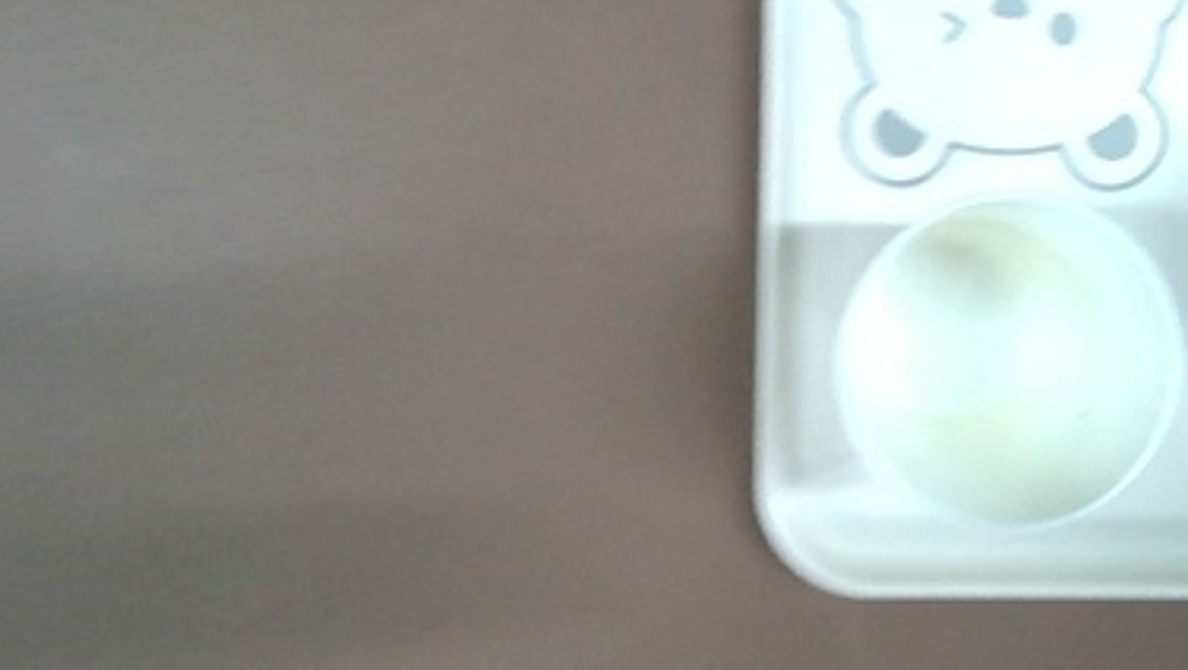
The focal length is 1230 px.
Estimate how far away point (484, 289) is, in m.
0.35
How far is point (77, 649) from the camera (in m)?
0.36
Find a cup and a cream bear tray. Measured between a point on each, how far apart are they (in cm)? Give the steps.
Cup: pixel (1006, 342), depth ≈ 35.6 cm
Cream bear tray: pixel (1161, 20), depth ≈ 35.1 cm
Offset in the image plane ≈ 10.3 cm
Depth offset = 35.6 - 35.1 = 0.5 cm
Straight-line distance = √(offset in the image plane² + depth offset²) = √(10.3² + 0.5²) = 10.3 cm
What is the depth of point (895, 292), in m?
0.35
